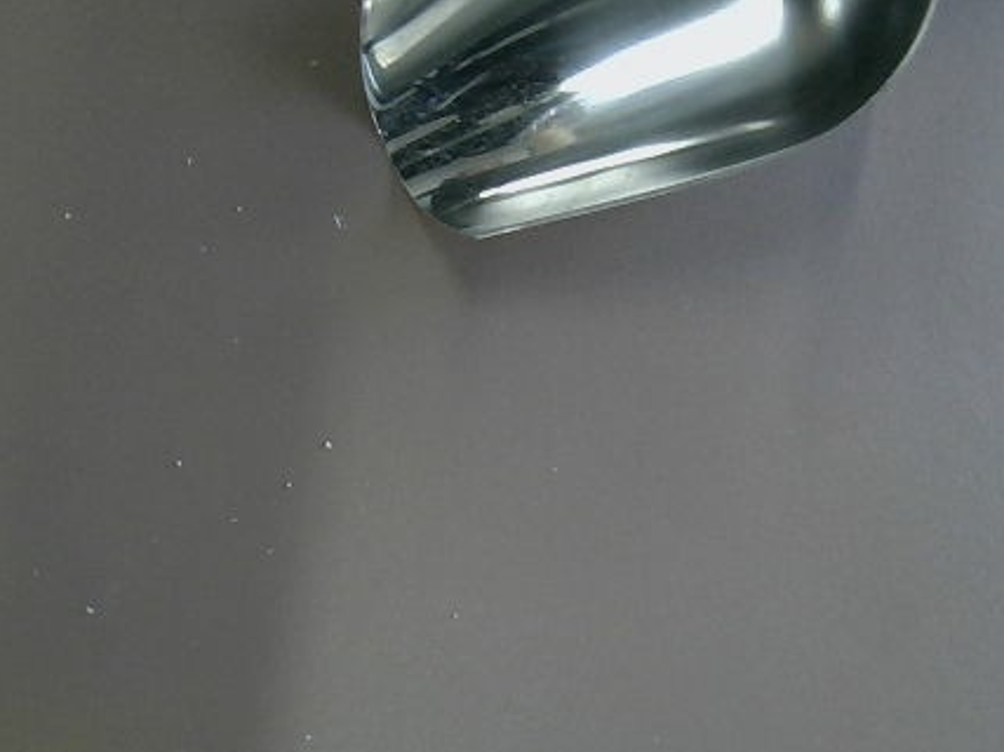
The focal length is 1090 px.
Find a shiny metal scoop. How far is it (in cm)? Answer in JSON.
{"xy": [584, 48], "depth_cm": 27.6}
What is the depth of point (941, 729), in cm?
32.3
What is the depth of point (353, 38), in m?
0.300
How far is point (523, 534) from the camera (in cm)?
31.5
